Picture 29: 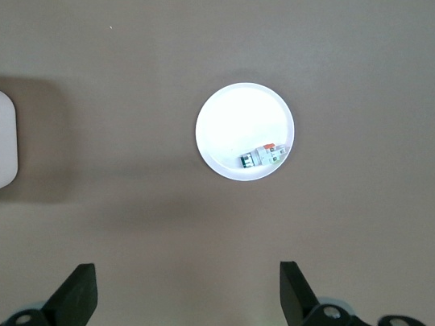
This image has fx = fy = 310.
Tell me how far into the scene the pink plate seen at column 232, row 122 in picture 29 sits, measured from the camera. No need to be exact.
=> roughly 0.59 m
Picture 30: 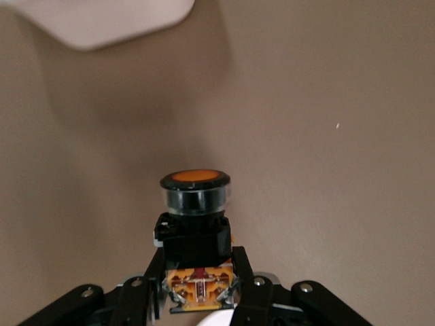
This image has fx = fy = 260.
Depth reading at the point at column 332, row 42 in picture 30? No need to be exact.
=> roughly 0.34 m
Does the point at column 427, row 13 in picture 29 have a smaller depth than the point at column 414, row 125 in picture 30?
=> no
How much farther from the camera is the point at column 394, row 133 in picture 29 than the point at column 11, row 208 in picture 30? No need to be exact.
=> 0.25 m
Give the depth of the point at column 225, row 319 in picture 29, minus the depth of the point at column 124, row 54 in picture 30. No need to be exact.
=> 0.32 m
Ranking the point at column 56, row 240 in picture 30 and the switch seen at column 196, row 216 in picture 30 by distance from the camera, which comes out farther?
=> the point at column 56, row 240 in picture 30
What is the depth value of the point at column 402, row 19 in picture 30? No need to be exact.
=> roughly 0.34 m
